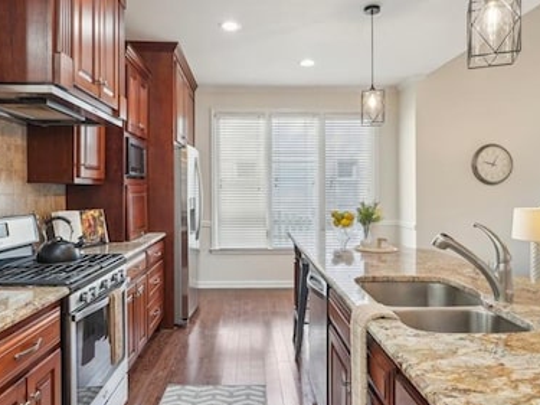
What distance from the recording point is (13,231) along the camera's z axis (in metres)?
2.53

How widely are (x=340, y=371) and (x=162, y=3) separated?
273cm

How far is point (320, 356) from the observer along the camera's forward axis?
93.6 inches

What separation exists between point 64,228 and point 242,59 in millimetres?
2591

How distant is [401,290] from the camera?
229 centimetres

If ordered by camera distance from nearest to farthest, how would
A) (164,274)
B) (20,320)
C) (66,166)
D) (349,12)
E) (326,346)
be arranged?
(20,320) < (326,346) < (66,166) < (349,12) < (164,274)

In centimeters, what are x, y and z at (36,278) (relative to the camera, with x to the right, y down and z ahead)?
(-104, 34, 198)

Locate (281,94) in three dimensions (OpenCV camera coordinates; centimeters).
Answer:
(15, -144, 605)

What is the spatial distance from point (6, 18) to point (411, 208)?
4.92 metres

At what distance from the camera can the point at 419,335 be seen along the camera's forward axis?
129 centimetres

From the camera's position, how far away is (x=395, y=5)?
3.29 meters

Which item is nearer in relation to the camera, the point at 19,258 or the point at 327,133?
the point at 19,258

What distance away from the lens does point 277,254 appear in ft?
19.9

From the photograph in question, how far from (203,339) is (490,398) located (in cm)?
333

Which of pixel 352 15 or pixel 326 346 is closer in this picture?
pixel 326 346

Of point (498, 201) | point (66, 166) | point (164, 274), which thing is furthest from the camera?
point (498, 201)

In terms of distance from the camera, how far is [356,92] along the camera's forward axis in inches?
239

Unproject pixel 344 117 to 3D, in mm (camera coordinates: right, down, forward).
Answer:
(994, -1134, 6087)

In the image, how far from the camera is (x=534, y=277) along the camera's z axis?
7.80ft

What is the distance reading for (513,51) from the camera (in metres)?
2.06

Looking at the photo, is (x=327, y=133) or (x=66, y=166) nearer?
(x=66, y=166)

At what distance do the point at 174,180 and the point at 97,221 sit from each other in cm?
102

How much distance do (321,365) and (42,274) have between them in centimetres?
145
